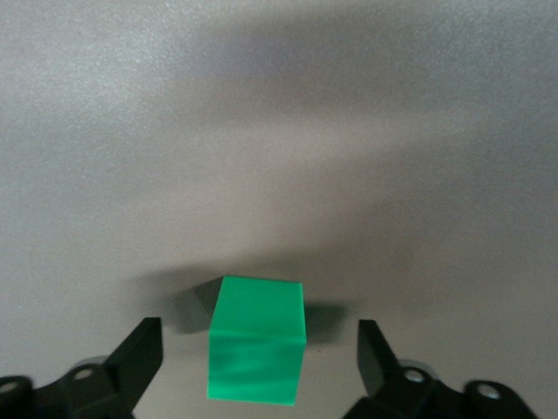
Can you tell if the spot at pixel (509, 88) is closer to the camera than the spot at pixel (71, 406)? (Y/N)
N
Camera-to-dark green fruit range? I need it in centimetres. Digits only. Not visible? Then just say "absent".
absent
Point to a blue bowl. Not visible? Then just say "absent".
absent
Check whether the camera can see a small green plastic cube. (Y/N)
Y
